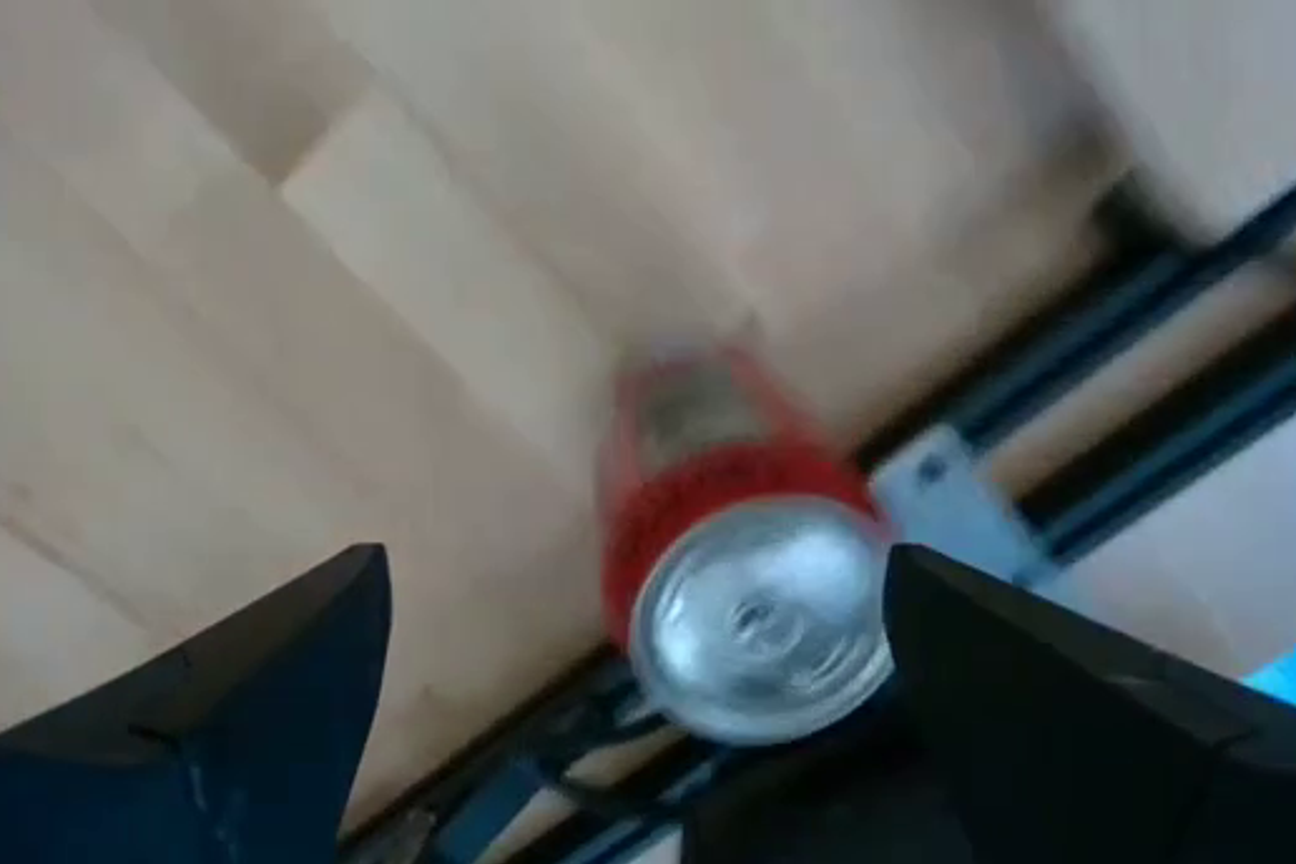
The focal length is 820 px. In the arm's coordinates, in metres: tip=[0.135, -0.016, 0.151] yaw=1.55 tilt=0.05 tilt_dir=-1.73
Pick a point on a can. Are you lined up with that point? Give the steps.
Can: at (747, 558)
Where the gripper would land: (627, 332)
Error right in the image ≈ 0.021 m
Error up in the image ≈ -0.019 m
Image right, in the arm's axes = (cos(yaw), sin(yaw)) = (cos(1.55), sin(1.55)) = (0.021, 1.000)
Image up, in the arm's axes = (-sin(yaw), cos(yaw)) = (-1.000, 0.021)
Move = error right × image right + error up × image up = 0.021 × (0.021, 1.000) + (-0.019) × (-1.000, 0.021) = (0.019, 0.021) m
Target = tip + move = (0.135, -0.016) + (0.019, 0.021) = (0.154, 0.005) m
Distance to move = √(0.019² + 0.021²) = 0.028 m
Lined up (within 0.02 m)? 0.028 ≥ 0.02, so no
